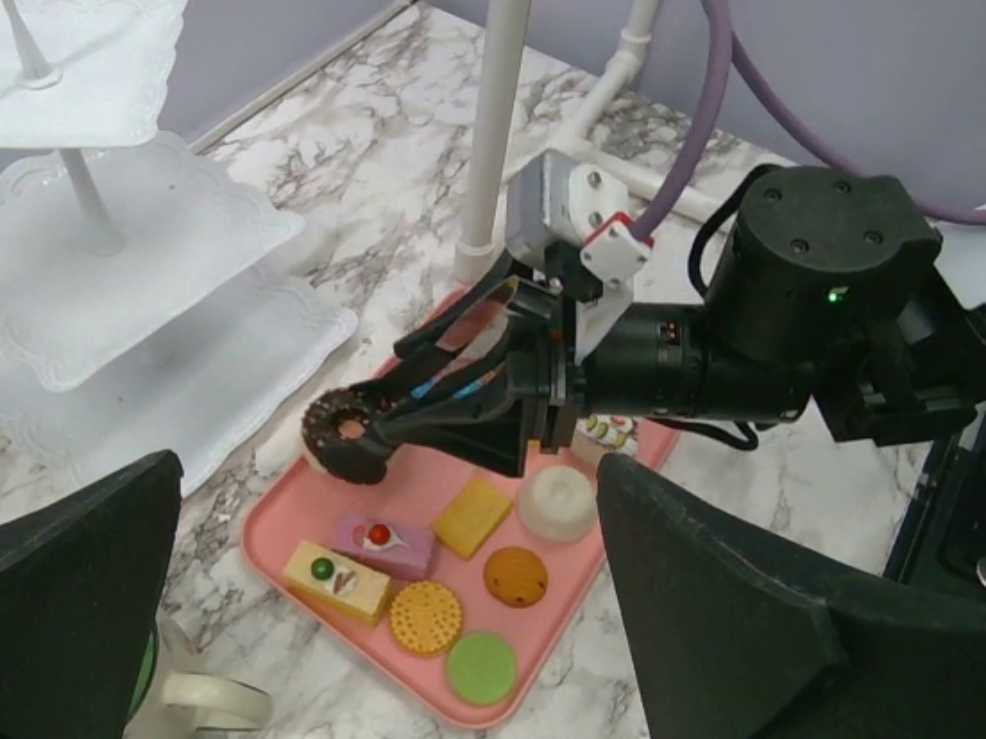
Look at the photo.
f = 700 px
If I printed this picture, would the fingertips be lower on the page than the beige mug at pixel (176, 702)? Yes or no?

No.

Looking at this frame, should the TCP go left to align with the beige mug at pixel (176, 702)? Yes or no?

Yes.

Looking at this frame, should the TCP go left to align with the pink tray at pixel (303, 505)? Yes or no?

Yes.

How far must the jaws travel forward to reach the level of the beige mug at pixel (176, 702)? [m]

That'd be 0.021 m.

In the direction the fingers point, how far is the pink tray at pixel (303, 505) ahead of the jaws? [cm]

The pink tray at pixel (303, 505) is 17.6 cm ahead.

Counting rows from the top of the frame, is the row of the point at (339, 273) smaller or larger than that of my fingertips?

The row number is smaller for the point at (339, 273).

